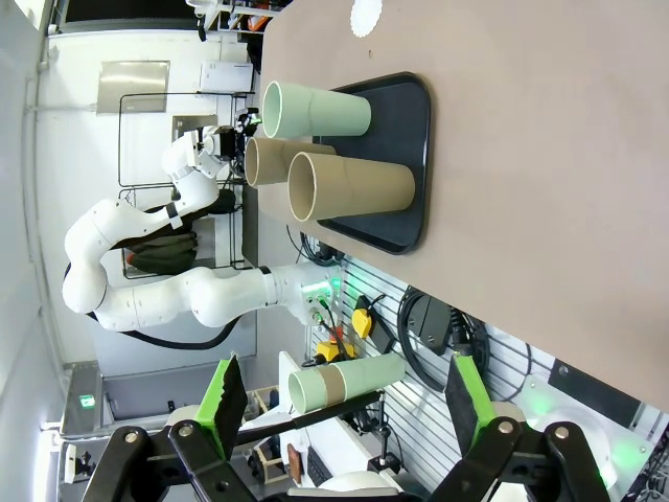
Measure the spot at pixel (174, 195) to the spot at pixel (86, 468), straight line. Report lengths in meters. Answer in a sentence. It comes to 3.87 metres.
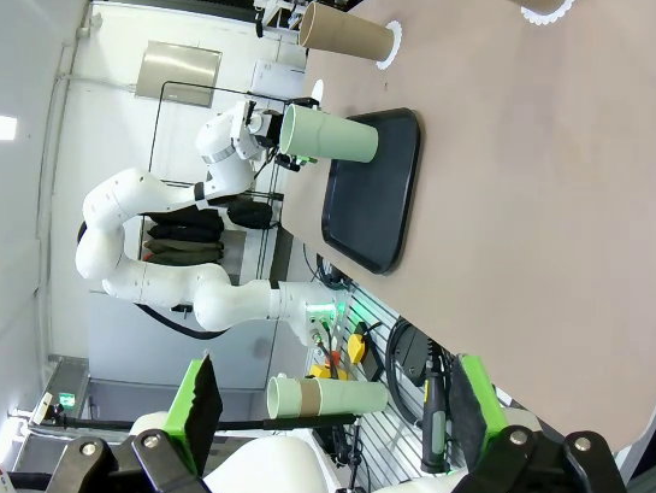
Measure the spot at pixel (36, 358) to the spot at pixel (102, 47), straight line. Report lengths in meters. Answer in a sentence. It comes to 3.41 metres.
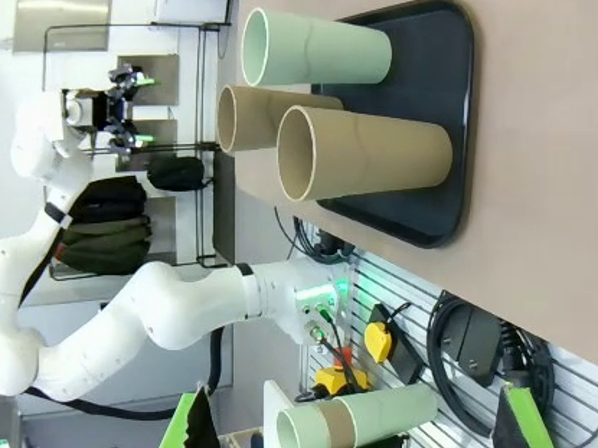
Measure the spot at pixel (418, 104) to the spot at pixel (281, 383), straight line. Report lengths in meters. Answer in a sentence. It comes to 3.13 metres.
